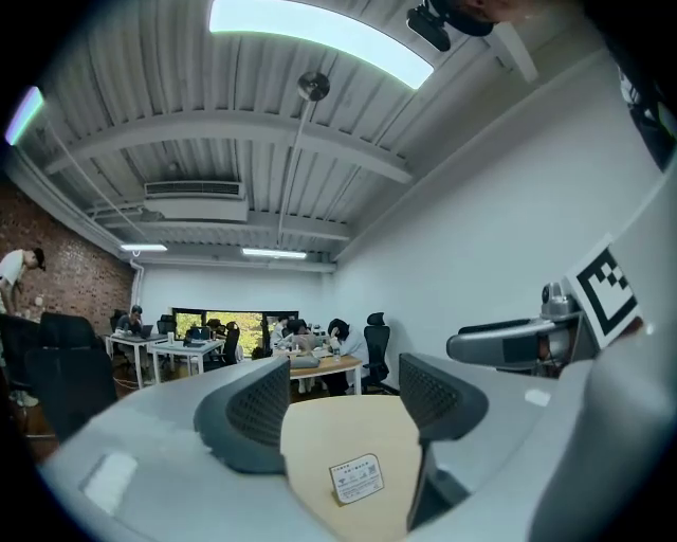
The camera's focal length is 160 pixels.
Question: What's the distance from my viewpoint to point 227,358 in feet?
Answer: 6.2 ft or so.

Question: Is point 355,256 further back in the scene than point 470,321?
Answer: Yep.

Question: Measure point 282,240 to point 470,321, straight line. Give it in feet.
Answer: About 11.8 ft apart.

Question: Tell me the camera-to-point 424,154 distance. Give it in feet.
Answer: That's 4.6 ft.

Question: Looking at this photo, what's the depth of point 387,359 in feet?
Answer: Point 387,359 sits about 6.8 ft away.

